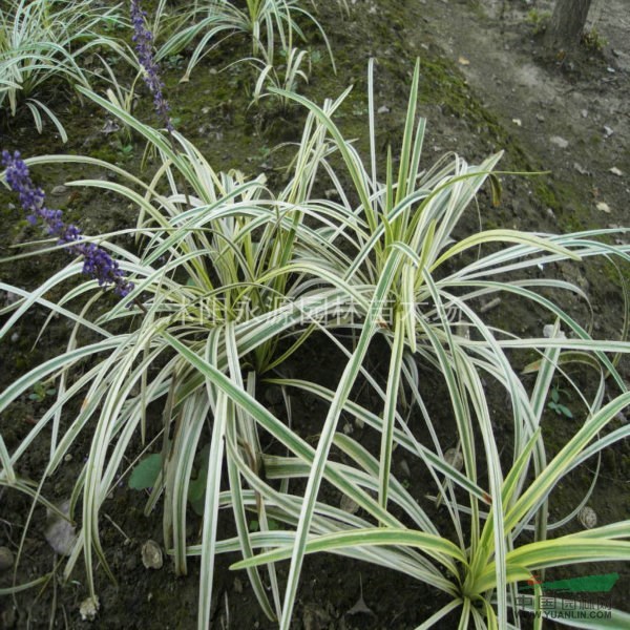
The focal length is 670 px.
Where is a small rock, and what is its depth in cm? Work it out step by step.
Position in the image: (60, 530)
Edges: (59, 505), (63, 554)
Size in the image = sqrt((63 - 59)^2 + (554 - 505)^2) = 49 px
True size ≈ 4.5 cm
Distance = focal length * true size / size in the image = 670 * 4.5 / 49 = 61.5 cm
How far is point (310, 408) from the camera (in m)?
0.674
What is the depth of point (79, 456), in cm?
65.2
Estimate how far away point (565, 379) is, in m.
0.735
